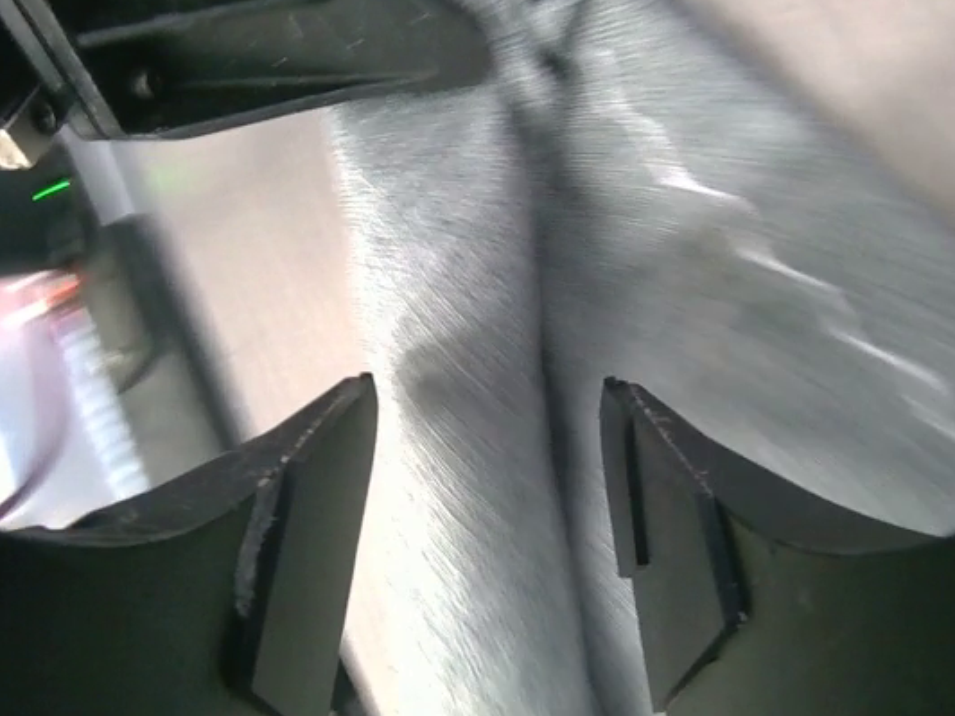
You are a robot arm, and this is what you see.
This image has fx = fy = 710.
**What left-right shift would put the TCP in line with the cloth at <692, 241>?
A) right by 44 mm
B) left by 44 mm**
A

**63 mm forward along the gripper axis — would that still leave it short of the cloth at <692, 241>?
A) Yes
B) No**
B

